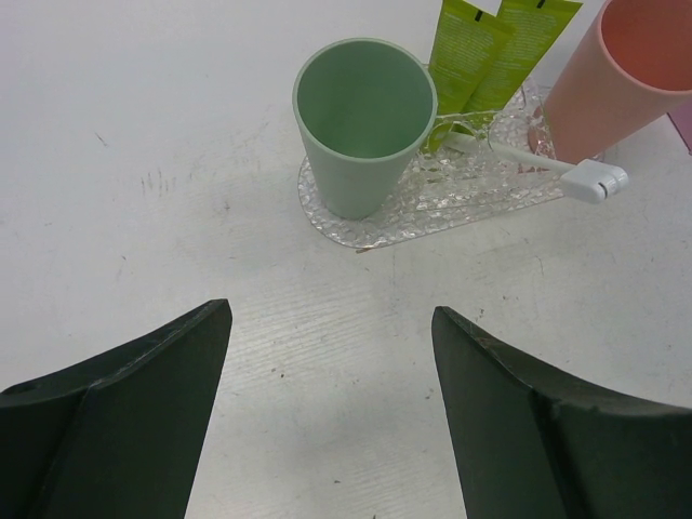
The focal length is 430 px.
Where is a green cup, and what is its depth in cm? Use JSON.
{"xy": [363, 94], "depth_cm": 30.4}
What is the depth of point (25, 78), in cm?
39.4
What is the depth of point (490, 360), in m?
0.09
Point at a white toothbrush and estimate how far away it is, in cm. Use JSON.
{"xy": [591, 181], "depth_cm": 23.1}
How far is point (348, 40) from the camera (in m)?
0.26
